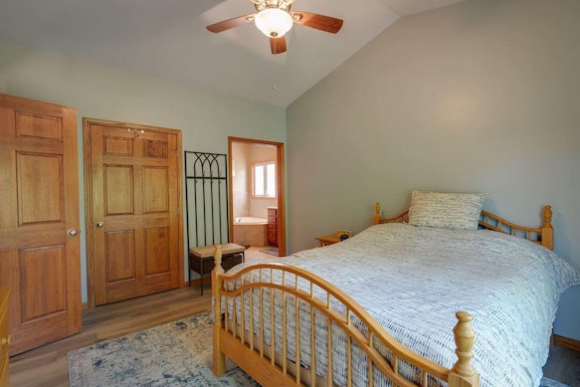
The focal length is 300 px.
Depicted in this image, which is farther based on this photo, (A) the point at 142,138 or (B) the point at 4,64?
(A) the point at 142,138

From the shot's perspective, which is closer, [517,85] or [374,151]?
[517,85]

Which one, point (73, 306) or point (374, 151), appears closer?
point (73, 306)

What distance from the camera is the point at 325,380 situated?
4.28 feet

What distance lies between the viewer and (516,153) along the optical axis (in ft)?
8.22

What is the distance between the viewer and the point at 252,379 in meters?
1.97

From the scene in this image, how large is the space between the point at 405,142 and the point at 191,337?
289 cm

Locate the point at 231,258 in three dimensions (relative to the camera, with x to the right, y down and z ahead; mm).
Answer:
(-727, 808, 3708)

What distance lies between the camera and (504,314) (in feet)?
3.99

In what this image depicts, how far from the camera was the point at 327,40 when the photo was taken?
3417 millimetres

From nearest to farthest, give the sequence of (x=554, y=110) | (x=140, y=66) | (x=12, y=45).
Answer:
1. (x=554, y=110)
2. (x=12, y=45)
3. (x=140, y=66)

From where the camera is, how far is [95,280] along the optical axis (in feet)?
10.5

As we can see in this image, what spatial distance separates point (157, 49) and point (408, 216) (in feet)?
10.3

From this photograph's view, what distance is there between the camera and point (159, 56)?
3.20m

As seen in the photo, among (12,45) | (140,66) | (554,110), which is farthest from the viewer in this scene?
(140,66)

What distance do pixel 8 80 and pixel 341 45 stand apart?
3319 millimetres

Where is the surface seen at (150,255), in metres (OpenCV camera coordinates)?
(-1.64, 0.73, 3.55)

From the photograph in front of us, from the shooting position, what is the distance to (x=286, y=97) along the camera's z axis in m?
4.52

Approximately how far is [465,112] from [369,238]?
1.51 meters

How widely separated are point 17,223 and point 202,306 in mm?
1742

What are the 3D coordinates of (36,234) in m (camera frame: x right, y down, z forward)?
(-2.02, 0.33, 2.41)

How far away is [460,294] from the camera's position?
1363 millimetres

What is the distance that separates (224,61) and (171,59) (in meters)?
0.56
